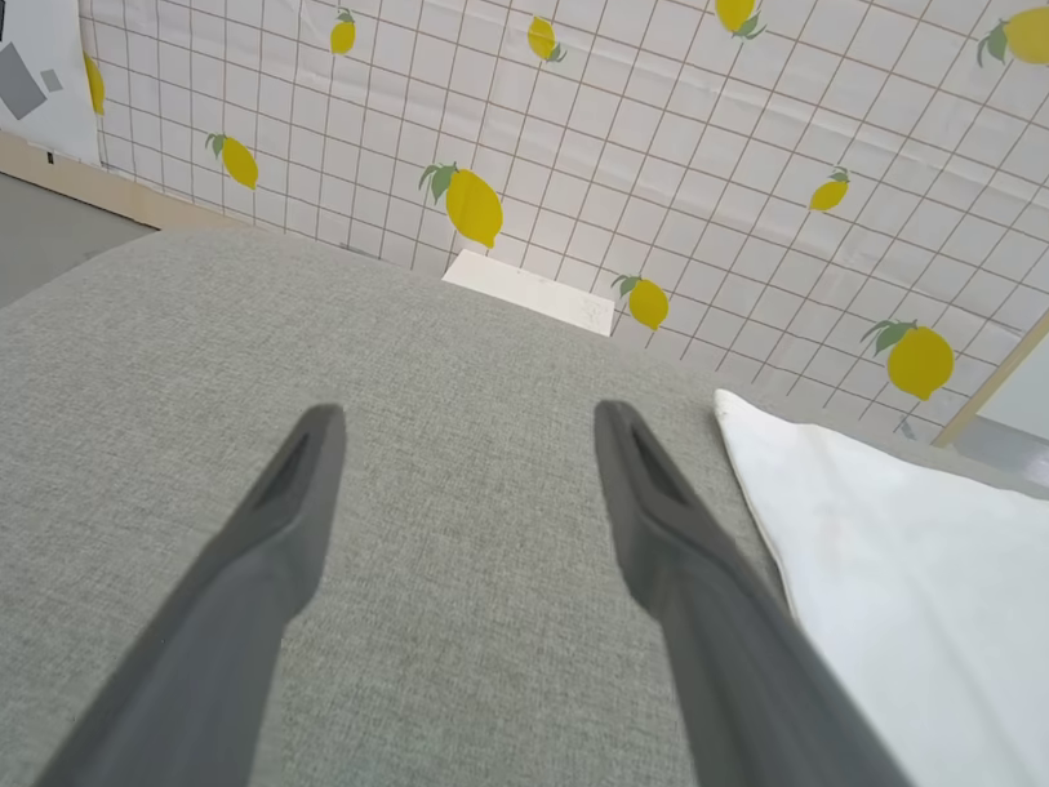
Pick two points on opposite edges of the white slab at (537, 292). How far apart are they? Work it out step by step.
Physical span ≈ 21.1 cm
Opposite edges: (452, 263), (612, 318)
Apparent span = √((612 - 452)² + (318 - 263)²) = 169 px
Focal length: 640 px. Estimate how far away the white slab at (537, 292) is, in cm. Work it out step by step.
Distance from the camera = focal length × physical span / apparent span = 640 × 21.1 / 169 = 79.9 cm
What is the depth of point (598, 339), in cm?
32.7
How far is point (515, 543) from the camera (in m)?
0.20
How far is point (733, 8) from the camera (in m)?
0.62
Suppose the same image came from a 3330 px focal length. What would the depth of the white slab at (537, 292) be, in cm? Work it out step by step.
Distance from the camera = focal length × physical span / apparent span = 3330 × 21.1 / 169 = 415.8 cm
